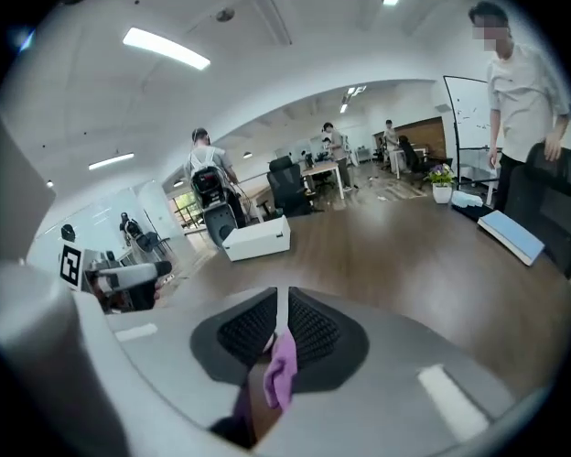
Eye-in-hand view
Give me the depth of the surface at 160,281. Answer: Roughly 213.0 centimeters from the viewpoint.
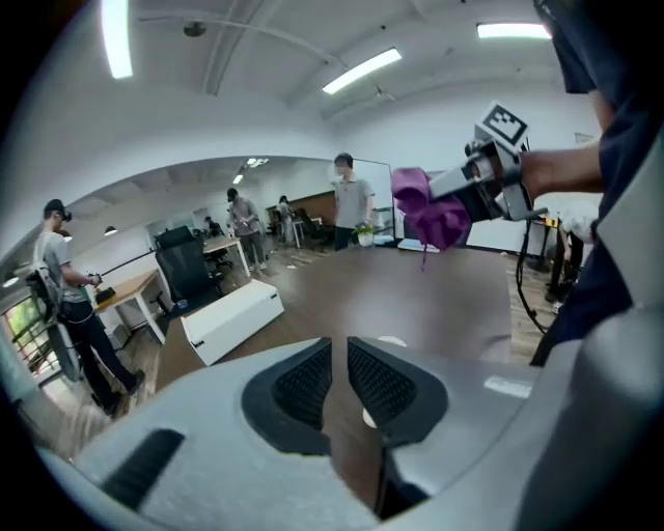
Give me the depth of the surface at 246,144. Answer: Roughly 206.7 centimeters from the viewpoint.
